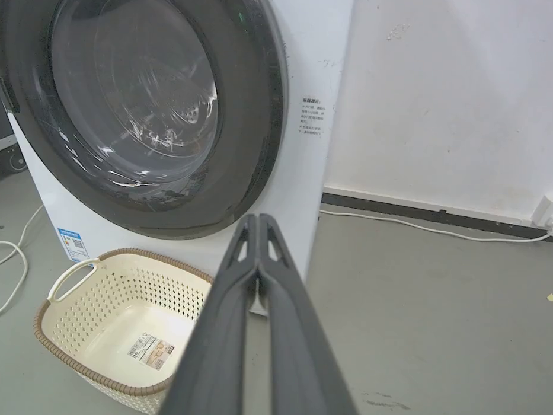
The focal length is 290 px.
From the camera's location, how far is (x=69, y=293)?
51.3cm

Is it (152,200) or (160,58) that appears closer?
(160,58)

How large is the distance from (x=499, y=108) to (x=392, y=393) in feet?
2.482

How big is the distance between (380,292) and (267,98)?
60.5cm

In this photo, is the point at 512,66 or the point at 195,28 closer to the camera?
the point at 195,28

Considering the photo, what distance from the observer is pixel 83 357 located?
533mm

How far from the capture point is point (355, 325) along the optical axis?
2.204 ft

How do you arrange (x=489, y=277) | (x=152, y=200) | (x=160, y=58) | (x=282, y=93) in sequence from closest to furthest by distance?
(x=282, y=93), (x=160, y=58), (x=152, y=200), (x=489, y=277)

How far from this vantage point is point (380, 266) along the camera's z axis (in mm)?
829

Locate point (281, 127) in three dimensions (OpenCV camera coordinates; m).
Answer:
(0.006, -0.095, 0.346)

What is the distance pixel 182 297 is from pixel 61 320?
0.227 meters

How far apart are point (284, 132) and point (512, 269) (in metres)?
0.848

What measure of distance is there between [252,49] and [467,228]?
953 mm

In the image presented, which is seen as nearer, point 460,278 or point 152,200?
point 152,200

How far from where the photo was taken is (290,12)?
325 mm

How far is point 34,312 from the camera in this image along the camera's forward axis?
2.006 feet

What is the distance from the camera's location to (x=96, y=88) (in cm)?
47.1

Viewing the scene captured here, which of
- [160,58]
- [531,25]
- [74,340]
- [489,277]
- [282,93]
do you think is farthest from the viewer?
[489,277]

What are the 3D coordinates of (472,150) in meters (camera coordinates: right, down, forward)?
(0.558, -0.162, 0.863)

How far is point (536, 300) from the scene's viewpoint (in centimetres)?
76.4

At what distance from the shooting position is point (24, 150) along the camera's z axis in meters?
0.538

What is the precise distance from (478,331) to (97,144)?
0.900 meters

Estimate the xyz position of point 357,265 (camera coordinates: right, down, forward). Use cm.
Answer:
(22.2, 16.1, 82.7)
